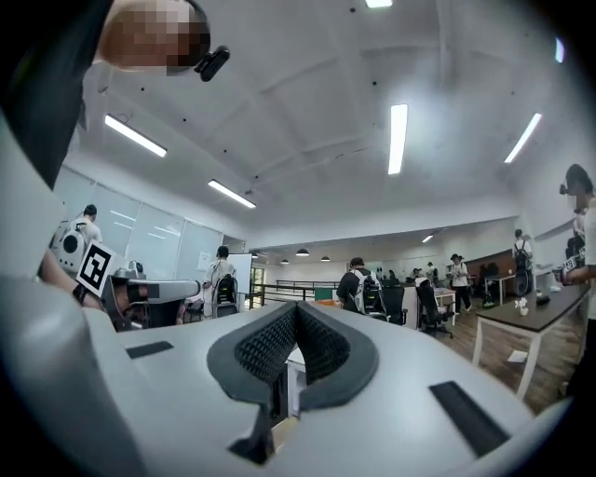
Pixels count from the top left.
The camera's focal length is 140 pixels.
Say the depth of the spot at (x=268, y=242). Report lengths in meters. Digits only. 4.332
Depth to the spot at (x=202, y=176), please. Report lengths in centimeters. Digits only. 319.3
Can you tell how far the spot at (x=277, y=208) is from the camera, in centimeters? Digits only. 451.4
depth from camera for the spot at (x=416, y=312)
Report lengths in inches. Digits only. 83.1
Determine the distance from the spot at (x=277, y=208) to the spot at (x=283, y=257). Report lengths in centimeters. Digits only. 238.6
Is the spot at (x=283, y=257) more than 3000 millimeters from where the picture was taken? Yes.
